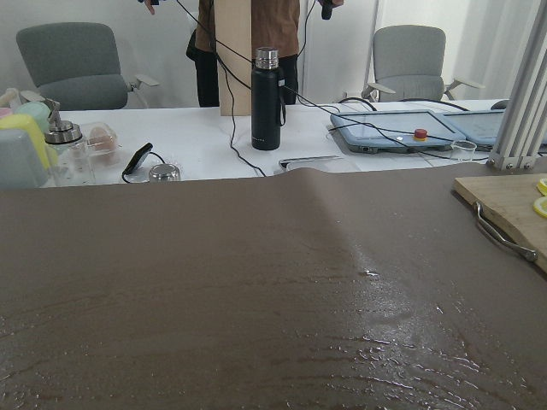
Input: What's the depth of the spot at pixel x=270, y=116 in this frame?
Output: It's 36.3 inches away.
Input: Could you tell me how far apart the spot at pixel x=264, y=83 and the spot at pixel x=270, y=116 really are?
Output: 3.0 inches
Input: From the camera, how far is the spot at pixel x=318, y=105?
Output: Approximately 49.4 inches.
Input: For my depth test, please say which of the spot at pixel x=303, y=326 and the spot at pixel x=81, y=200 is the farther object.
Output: The farther one is the spot at pixel x=81, y=200.
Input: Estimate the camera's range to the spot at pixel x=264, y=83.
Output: Estimated at 34.7 inches.
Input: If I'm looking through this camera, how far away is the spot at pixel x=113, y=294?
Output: About 15.4 inches.
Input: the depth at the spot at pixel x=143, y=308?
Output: Roughly 14.8 inches.
